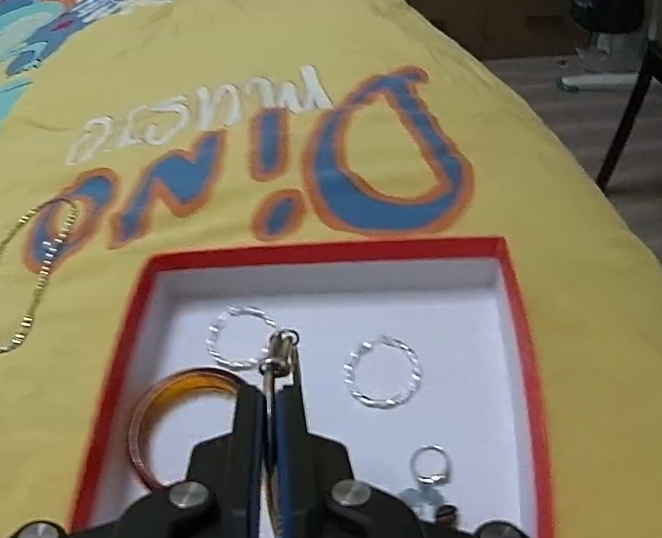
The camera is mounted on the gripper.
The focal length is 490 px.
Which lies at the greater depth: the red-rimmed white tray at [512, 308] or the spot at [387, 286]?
spot at [387, 286]
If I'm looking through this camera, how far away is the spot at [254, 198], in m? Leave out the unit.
0.341
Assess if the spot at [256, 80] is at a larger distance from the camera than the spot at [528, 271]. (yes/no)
Yes
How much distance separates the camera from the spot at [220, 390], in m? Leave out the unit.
0.251
